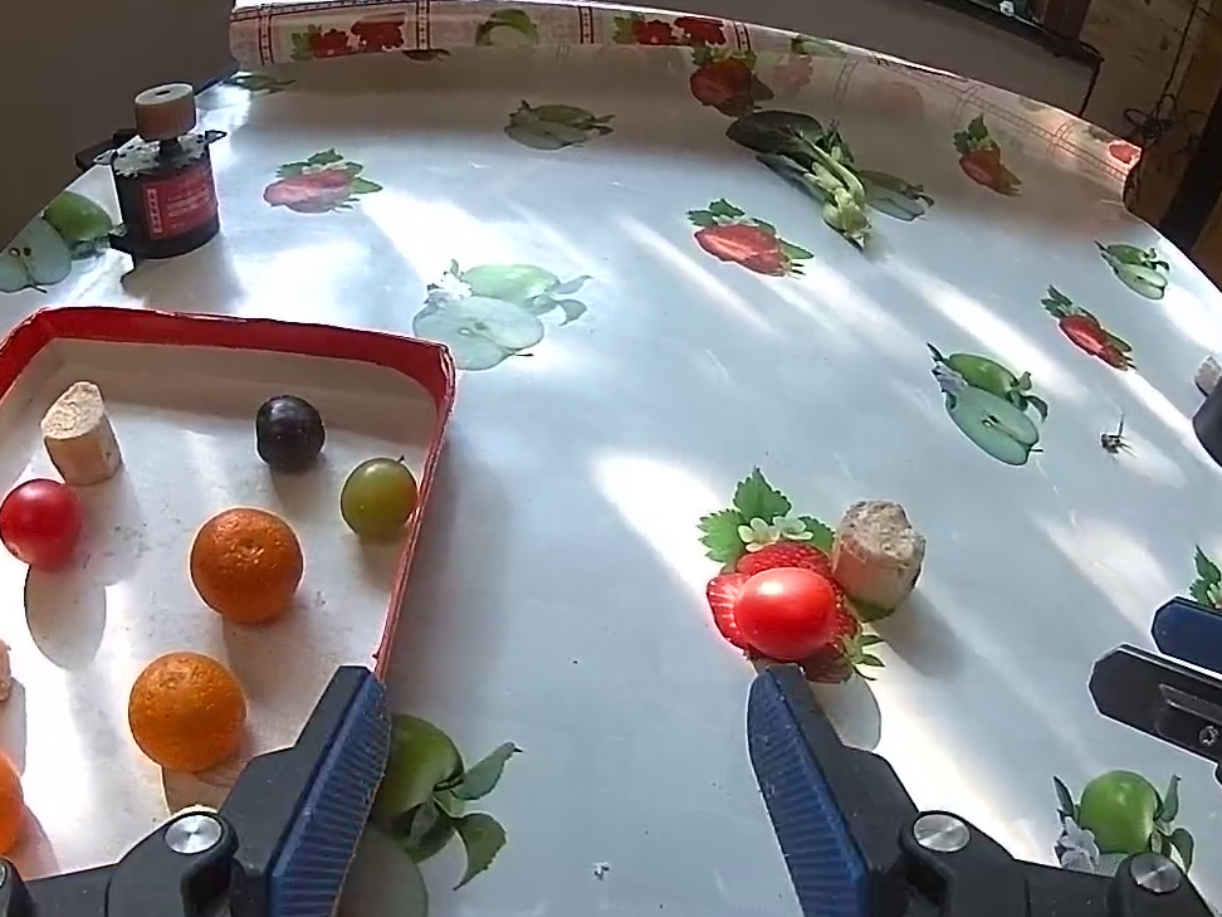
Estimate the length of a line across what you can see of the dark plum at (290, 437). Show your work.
True span ~ 2.9 cm
Endpoints: (290, 395), (290, 473)
Span in the image = 473 - 395 = 78 px
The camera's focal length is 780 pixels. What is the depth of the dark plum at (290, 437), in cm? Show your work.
Depth = focal length * true span / span in the image = 780 * 2.9 / 78 = 29.0 cm
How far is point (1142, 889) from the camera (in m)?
0.057
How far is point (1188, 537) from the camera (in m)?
0.325
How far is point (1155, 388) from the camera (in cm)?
42.4
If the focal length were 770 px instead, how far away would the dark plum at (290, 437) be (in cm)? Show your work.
Depth = focal length * true span / span in the image = 770 * 2.9 / 78 = 28.6 cm
